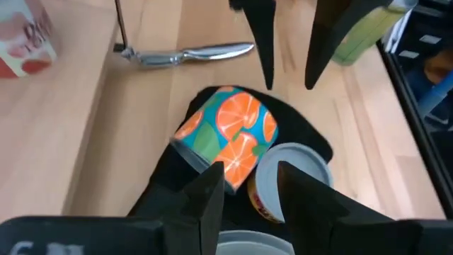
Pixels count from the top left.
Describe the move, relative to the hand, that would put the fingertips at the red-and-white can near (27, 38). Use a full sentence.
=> Getting the fingertips onto the red-and-white can near (27, 38) requires moving 0.142 meters left, 0.061 meters up and 0.063 meters forward.
